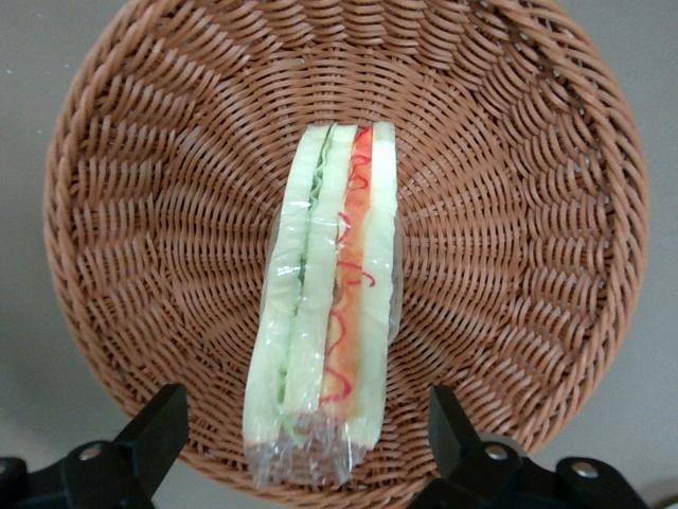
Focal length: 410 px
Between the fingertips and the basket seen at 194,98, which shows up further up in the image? the basket seen at 194,98
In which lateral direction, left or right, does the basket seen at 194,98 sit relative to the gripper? left
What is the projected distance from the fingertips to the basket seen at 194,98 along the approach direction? approx. 8.2 cm
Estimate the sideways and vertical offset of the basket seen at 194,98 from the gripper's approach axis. left by 6.8 cm, up by 12.9 cm
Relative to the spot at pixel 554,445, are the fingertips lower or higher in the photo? higher
